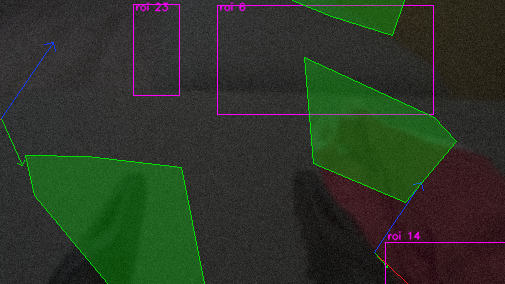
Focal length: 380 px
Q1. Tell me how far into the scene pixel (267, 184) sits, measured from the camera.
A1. It's roughly 31.6cm from the lens.

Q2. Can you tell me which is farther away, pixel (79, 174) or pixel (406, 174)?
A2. That would be pixel (79, 174).

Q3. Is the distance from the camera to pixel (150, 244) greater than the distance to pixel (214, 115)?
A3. No

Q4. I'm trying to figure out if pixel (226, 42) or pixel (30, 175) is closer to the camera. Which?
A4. Pixel (30, 175) is nearer the lens.

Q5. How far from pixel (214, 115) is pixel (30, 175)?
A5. About 19.6cm apart.

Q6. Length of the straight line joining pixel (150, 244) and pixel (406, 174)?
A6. Somewhere around 17.9cm.

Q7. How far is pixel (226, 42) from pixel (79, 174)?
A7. approx 48.1cm

